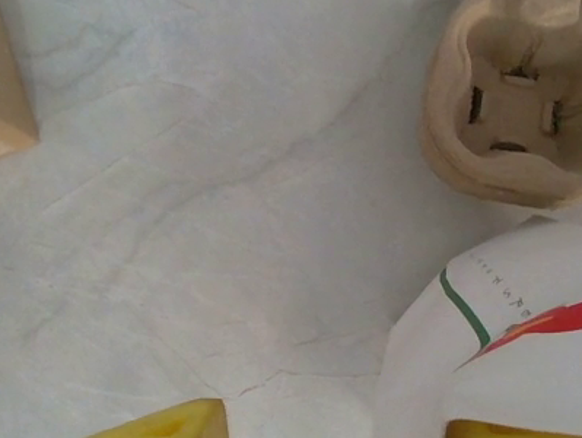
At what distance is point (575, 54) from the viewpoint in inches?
11.79

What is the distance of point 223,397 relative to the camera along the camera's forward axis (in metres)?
0.339

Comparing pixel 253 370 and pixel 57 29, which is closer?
pixel 253 370

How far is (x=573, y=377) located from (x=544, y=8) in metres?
0.254

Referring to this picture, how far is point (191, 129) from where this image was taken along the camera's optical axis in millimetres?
363

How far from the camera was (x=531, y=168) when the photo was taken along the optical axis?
0.272 m

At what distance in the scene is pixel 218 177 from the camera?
0.358m

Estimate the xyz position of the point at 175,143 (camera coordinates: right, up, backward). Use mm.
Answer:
(-71, 47, -362)

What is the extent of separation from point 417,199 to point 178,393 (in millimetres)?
184

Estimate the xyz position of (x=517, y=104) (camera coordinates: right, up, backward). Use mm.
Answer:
(129, 65, -317)

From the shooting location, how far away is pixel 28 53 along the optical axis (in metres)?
0.373

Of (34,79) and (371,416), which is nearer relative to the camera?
(371,416)

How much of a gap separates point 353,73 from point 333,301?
144mm

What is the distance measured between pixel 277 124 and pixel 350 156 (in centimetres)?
5.0

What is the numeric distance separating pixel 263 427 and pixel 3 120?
0.740 ft

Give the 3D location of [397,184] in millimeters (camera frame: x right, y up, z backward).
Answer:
(66, 21, -353)

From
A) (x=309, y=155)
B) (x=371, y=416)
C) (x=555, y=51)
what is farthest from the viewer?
(x=309, y=155)

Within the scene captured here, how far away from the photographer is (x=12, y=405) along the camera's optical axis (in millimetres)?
343

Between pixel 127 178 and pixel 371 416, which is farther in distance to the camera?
pixel 127 178

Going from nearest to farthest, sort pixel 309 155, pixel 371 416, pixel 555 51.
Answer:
1. pixel 555 51
2. pixel 371 416
3. pixel 309 155

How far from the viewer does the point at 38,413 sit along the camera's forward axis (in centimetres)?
34.1

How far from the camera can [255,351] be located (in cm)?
34.2

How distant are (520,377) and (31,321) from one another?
0.325 meters
